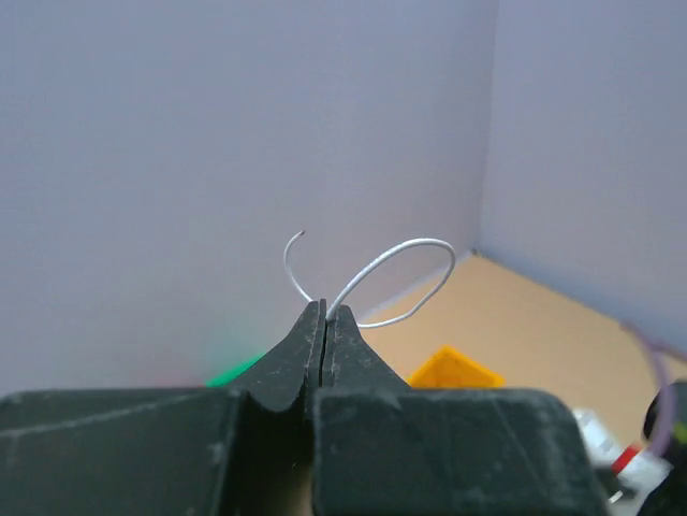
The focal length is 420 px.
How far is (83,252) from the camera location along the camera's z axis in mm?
525

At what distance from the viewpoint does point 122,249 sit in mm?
554

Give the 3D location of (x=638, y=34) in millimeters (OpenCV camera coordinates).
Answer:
(453, -356, 647)

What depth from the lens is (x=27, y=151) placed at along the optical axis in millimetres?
447

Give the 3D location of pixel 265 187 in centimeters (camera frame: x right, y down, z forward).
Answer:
(-12.4, -11.7, 64.6)

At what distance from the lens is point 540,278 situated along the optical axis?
975mm

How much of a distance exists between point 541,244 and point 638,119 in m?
0.317

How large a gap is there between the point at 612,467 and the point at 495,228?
0.834 metres

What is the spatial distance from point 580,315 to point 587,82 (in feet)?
1.448

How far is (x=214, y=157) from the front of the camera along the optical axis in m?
0.575

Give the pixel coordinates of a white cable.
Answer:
(397, 249)

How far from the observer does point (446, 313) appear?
88.5cm

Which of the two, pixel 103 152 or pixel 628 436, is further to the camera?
pixel 628 436

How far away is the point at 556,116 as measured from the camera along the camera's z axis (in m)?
0.797

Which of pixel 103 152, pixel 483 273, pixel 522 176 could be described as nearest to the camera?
pixel 103 152

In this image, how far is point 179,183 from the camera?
1.847 feet

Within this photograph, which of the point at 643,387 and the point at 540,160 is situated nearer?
the point at 643,387

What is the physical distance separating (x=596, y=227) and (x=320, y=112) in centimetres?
58.4
